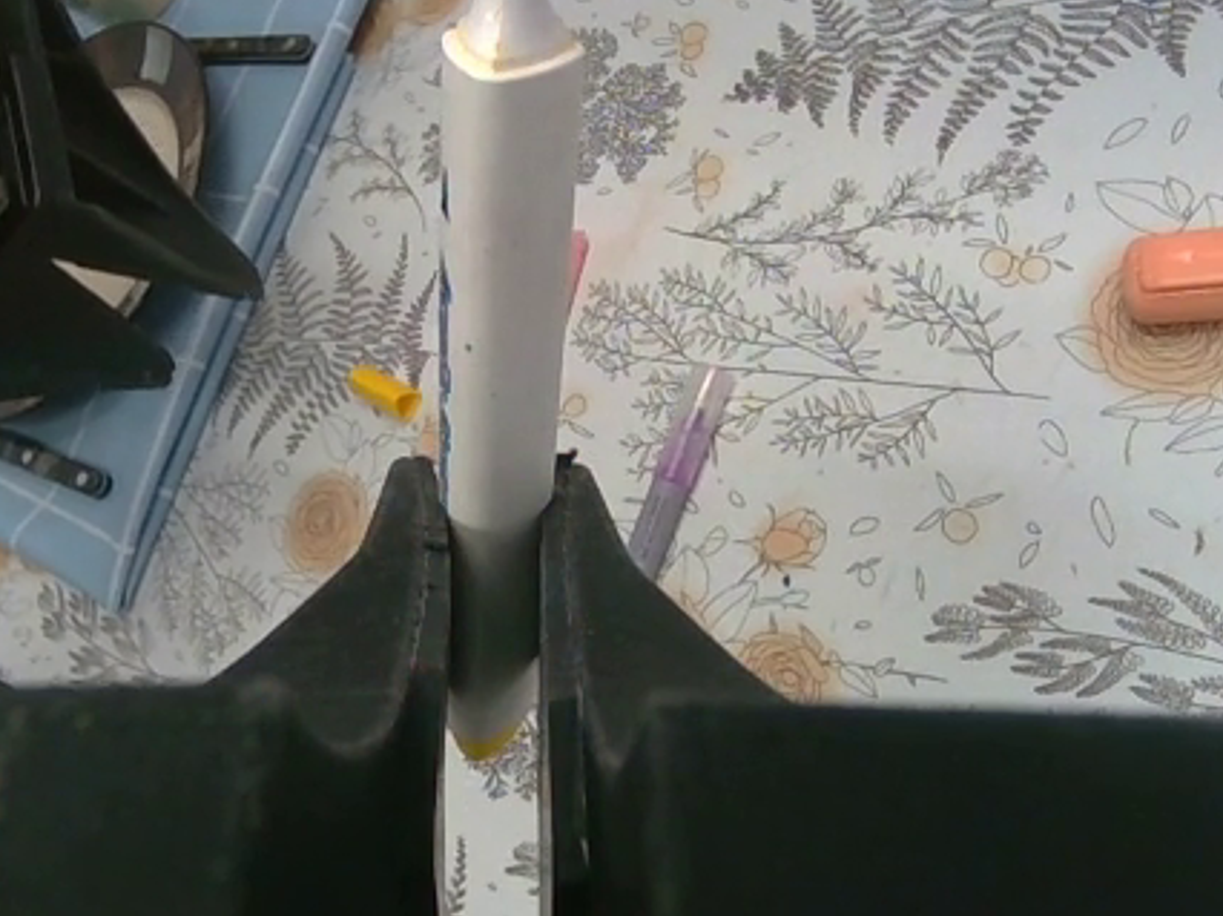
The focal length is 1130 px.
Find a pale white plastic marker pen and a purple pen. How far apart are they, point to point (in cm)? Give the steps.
Pale white plastic marker pen: at (509, 50), depth ≈ 9.3 cm
Purple pen: at (701, 400), depth ≈ 35.1 cm
Difference across the image ≈ 7.1 cm
Depth difference = 35.1 - 9.3 = 25.8 cm
Straight-line distance = √(difference across the image² + depth difference²) = √(7.1² + 25.8²) = 26.8 cm
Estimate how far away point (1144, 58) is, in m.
0.319
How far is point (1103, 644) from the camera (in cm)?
27.2
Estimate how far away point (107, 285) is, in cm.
53.6
